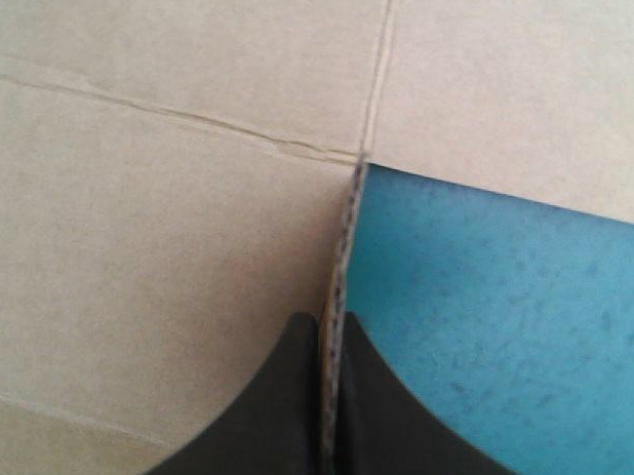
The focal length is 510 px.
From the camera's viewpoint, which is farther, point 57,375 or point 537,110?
point 57,375

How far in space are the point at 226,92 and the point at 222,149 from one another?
18mm

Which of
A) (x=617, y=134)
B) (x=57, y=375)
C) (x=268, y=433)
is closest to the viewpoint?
(x=268, y=433)

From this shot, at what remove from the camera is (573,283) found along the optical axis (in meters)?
0.164

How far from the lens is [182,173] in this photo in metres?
0.166

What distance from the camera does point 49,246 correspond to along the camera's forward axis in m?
0.174

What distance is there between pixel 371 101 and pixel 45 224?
116 millimetres

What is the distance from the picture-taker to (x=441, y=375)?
0.567 feet

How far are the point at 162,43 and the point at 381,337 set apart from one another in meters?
0.119

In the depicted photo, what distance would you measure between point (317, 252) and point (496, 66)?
8.0cm

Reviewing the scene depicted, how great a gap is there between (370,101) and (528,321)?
0.288ft

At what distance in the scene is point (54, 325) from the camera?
0.587 feet

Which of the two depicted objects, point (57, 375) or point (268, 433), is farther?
point (57, 375)

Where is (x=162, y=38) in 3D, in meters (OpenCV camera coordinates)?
(-0.049, -0.063, 0.159)

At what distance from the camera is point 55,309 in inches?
7.00

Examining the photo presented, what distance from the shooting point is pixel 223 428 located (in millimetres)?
75

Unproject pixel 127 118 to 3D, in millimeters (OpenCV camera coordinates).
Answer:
(-62, -39, 164)

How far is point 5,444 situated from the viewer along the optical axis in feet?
0.617

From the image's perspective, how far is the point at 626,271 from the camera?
16.2 cm

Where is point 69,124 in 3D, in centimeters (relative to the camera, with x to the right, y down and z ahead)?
(-8.1, -3.7, 16.6)

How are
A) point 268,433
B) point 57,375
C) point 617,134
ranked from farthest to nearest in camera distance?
point 57,375, point 617,134, point 268,433

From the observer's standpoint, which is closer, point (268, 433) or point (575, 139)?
point (268, 433)

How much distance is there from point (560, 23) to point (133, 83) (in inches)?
5.22
